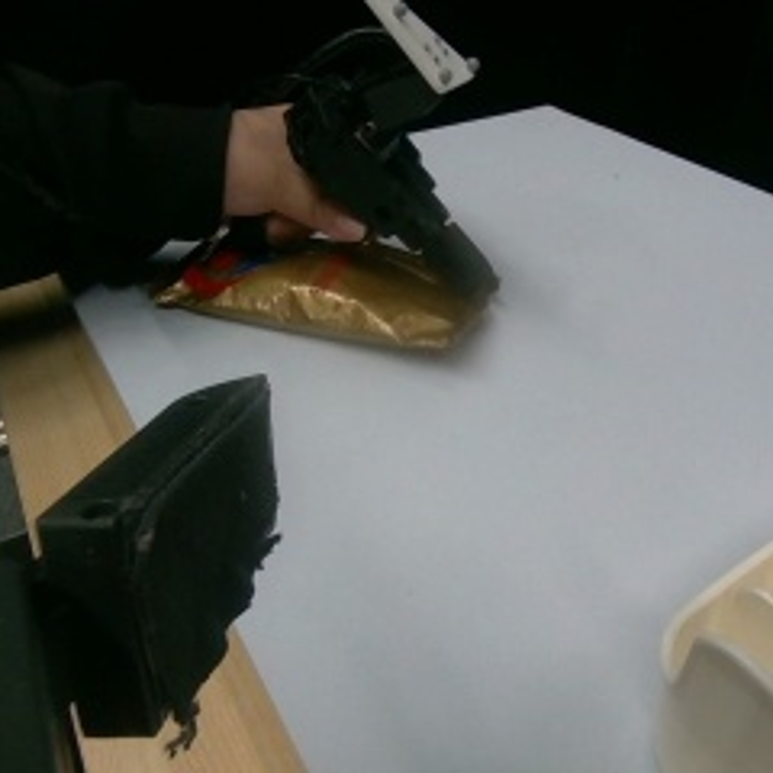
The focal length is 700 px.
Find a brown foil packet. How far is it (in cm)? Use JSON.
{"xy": [343, 291], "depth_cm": 38.2}
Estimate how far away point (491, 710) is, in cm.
22.6
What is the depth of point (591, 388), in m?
0.360
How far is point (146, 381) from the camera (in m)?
0.356
